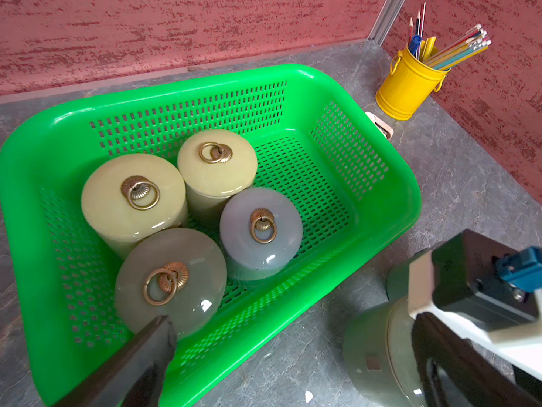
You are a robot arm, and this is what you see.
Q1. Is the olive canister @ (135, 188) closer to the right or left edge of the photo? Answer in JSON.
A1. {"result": "left"}

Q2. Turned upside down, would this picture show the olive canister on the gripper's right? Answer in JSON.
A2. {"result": "yes"}

